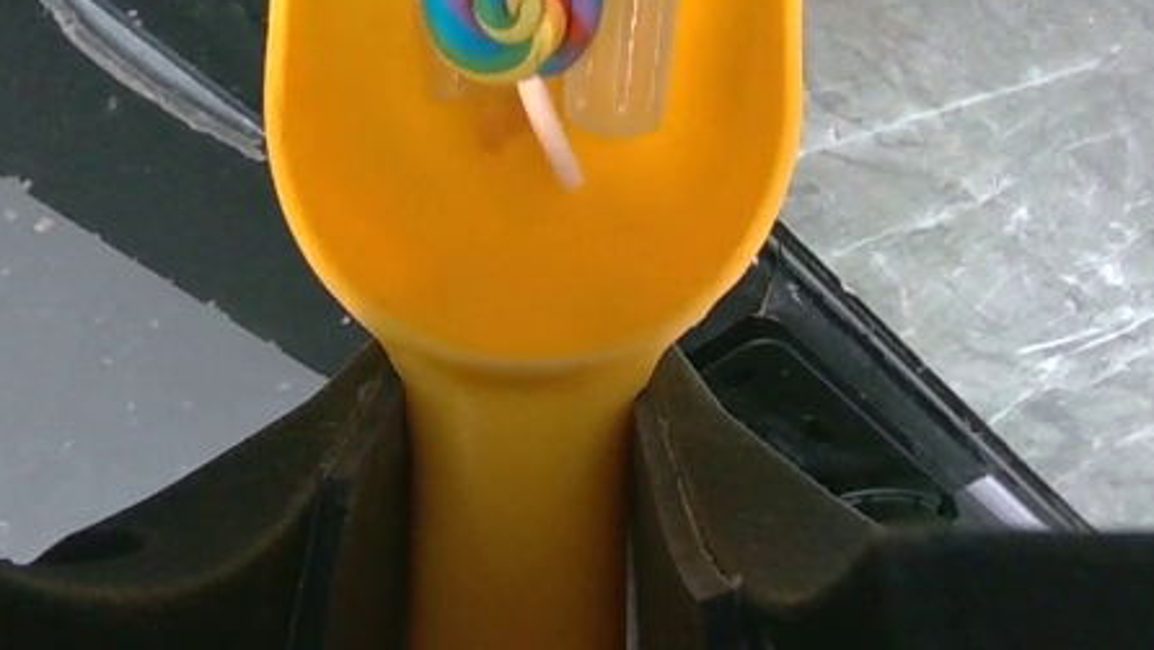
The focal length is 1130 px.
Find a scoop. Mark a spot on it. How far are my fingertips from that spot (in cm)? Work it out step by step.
Where the fingertips would meet: pixel (528, 330), depth ≈ 14.9 cm
Scoop: pixel (523, 286), depth ≈ 11.6 cm
Ahead = object depth − fingertip depth = 11.6 − 14.9 = -3.3 cm
Right of the fingertips ≈ 0.1 cm
Down from the fingertips ≈ -0.9 cm
Straight-line distance = √(ahead² + right² + down²) = √((-3.3)² + 0.1² + (-0.9)²) = 3.4 cm
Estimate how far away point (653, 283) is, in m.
0.12
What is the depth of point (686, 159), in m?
0.12
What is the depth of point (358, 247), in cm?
11.7
